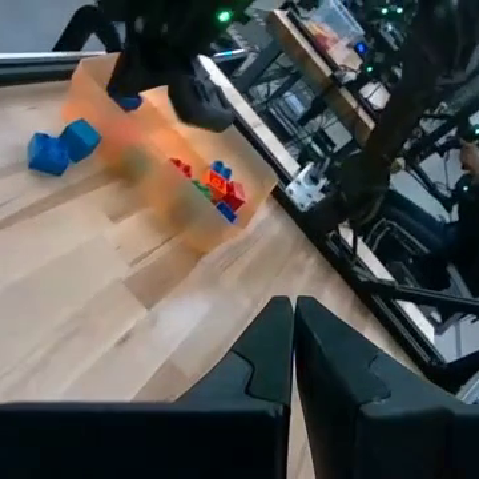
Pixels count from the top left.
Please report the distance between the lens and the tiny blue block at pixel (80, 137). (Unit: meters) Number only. 0.436
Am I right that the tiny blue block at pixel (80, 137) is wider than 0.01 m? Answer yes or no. yes
